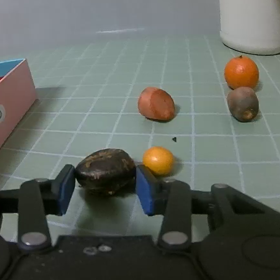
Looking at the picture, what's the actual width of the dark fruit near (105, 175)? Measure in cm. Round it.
3 cm
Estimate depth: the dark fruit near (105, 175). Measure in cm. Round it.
13 cm
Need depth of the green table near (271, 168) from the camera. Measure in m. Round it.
0.14 m
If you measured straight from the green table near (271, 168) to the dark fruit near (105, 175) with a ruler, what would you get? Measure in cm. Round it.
13 cm
